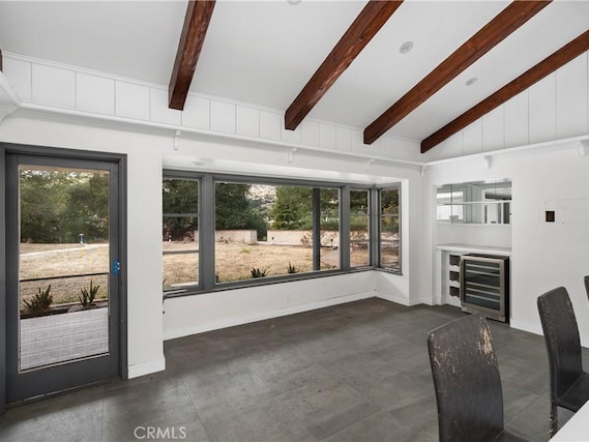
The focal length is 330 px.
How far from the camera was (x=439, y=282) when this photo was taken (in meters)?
5.27

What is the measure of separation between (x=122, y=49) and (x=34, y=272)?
6.51 ft

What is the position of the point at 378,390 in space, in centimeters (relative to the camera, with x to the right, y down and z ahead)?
(70, 142, 271)

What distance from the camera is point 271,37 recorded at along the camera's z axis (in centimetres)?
286

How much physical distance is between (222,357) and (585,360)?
369 cm

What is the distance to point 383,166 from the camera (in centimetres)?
489

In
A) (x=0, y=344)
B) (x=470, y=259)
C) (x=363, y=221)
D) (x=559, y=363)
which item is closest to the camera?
(x=559, y=363)

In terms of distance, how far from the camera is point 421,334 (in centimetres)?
396

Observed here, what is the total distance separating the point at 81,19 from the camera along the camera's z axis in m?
2.47

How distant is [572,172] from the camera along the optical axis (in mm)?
3630

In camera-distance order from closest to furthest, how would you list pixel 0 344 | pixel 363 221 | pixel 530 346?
pixel 0 344 → pixel 530 346 → pixel 363 221

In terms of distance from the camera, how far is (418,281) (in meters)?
5.33

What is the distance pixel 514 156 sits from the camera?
415 centimetres

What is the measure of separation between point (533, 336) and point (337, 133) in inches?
137

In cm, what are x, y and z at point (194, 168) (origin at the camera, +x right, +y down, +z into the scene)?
(-124, -66, 412)

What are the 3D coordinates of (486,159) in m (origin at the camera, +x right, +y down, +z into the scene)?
(2.63, -0.84, 4.38)

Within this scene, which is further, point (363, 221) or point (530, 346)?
point (363, 221)

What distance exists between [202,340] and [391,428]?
7.95 ft

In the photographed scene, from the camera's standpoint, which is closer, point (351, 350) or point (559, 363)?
point (559, 363)

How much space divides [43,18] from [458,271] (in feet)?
18.5

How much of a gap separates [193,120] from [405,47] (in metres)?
2.23

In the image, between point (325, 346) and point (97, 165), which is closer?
point (97, 165)

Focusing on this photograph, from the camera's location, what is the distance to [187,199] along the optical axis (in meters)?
4.29
